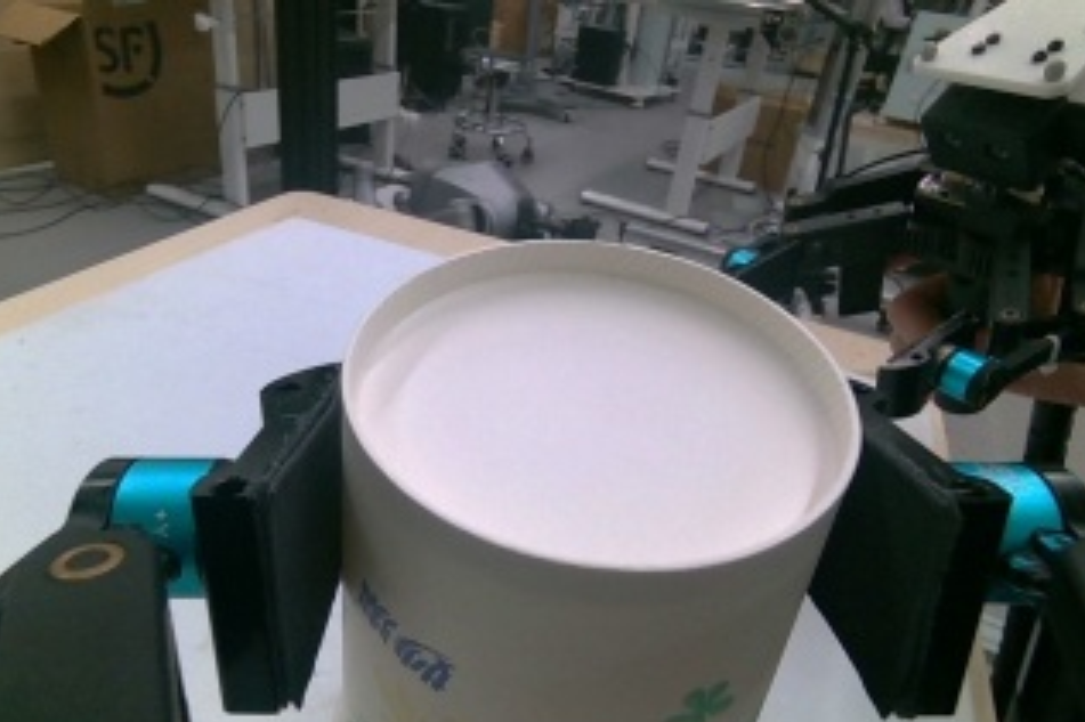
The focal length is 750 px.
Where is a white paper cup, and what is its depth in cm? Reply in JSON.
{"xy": [604, 422], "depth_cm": 8.6}
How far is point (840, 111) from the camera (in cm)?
160.7
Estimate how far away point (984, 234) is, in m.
0.27
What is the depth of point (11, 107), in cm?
240.2
